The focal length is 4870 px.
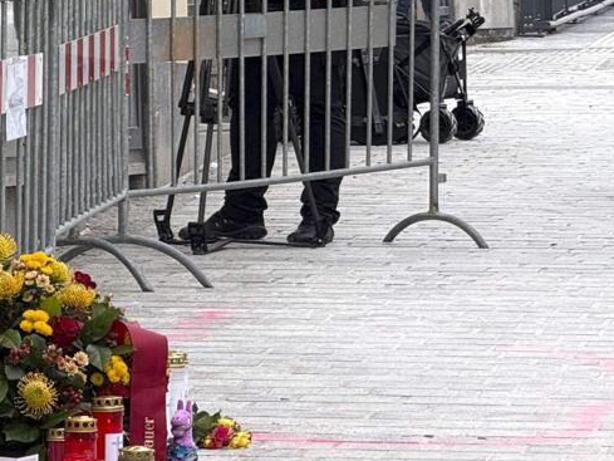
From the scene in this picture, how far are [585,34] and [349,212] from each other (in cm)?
2275

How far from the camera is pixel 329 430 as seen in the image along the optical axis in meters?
13.1

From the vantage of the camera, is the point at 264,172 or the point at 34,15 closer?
the point at 34,15

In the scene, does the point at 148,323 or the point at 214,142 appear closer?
the point at 148,323

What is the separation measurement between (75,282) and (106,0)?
20.2ft

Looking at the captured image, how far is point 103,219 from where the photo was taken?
21335mm

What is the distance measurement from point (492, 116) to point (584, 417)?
16753mm

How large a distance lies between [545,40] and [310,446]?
3037 centimetres

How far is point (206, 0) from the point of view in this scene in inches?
752

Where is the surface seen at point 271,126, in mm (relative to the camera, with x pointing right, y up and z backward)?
(-140, 415, -19392)

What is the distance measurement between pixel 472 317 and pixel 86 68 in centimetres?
177

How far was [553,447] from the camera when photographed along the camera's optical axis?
1256 centimetres

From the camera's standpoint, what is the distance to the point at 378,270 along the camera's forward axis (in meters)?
18.6

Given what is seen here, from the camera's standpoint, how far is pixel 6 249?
11757mm

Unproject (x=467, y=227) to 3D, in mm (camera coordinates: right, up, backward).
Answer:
(652, 10, -19763)

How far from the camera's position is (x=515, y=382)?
1427cm

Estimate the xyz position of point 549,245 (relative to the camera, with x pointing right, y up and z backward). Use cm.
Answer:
(98, -6, -1962)

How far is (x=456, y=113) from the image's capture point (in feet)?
90.0

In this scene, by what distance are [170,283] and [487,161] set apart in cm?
745

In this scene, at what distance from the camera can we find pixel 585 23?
4762cm

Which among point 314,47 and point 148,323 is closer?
point 148,323
